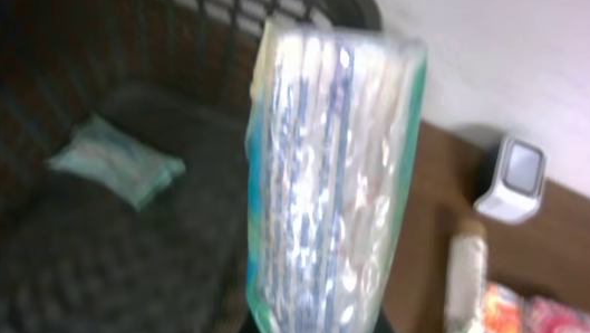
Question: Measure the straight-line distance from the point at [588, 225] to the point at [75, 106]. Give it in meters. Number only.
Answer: 0.866

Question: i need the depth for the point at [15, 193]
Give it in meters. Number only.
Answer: 0.390

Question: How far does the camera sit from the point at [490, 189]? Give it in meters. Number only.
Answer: 0.564

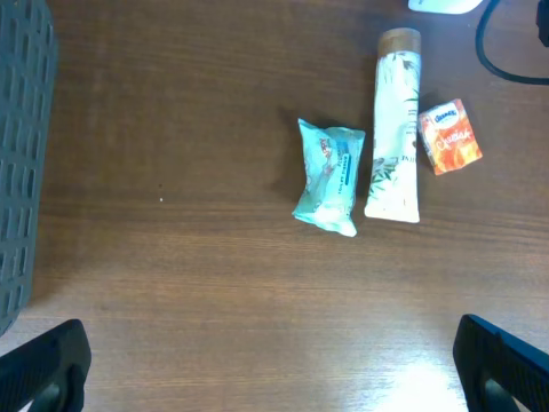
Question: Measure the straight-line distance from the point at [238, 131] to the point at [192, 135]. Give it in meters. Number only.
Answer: 0.052

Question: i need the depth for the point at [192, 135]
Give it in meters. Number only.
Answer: 0.423

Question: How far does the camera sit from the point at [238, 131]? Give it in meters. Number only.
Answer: 0.430

